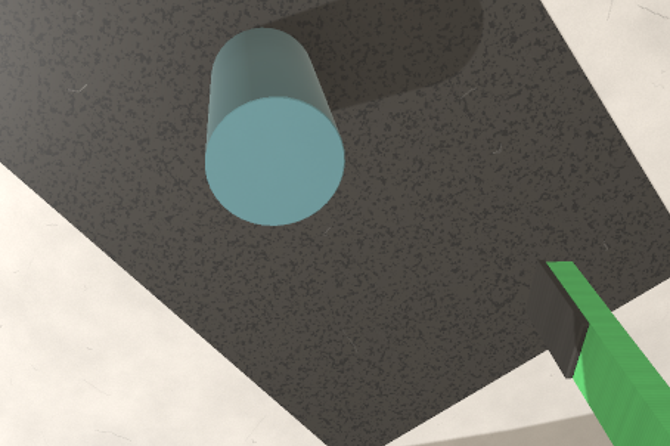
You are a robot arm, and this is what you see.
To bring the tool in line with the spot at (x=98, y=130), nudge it left.
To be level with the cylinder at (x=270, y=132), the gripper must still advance 83 mm.
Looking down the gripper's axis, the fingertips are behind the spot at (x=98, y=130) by 170 mm.
